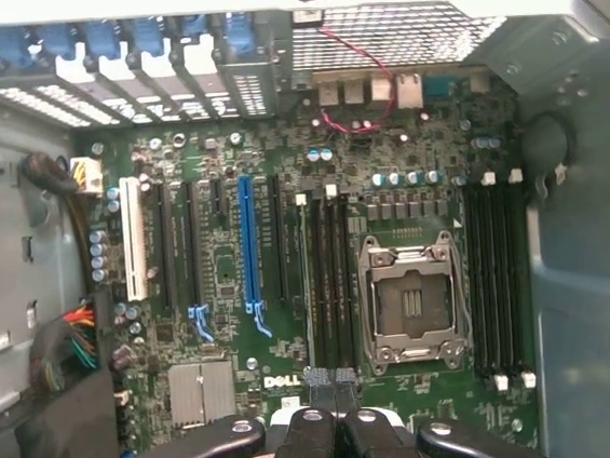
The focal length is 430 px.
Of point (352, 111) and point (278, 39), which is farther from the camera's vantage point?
point (352, 111)

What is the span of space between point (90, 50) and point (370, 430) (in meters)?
0.198

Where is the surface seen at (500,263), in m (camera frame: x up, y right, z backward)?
(-0.025, 0.145, -0.314)

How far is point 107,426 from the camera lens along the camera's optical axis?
275mm

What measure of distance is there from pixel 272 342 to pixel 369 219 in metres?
0.115

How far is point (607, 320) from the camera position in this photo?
0.242 m

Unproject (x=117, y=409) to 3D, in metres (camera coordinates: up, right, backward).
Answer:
(-0.129, -0.134, -0.303)

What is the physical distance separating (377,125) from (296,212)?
87mm

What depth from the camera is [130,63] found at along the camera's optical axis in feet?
0.661

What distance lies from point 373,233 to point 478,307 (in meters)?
0.096

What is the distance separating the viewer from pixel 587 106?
0.243 metres

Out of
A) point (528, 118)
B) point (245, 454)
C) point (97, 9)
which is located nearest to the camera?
point (245, 454)

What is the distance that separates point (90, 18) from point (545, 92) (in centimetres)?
25.3

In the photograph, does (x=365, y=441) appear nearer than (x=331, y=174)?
Yes

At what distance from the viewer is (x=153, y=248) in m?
0.310

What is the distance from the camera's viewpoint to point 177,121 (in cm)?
30.4

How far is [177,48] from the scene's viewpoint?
0.201 metres

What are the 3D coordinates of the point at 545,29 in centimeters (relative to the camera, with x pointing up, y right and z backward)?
(9.7, 11.8, -20.3)

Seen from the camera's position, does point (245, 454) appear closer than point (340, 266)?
Yes

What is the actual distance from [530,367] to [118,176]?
13.16 inches

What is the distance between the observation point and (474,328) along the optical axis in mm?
314

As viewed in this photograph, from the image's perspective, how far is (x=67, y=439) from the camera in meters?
0.229

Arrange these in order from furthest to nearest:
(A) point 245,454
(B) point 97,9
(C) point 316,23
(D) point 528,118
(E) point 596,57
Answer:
(D) point 528,118 → (E) point 596,57 → (C) point 316,23 → (B) point 97,9 → (A) point 245,454
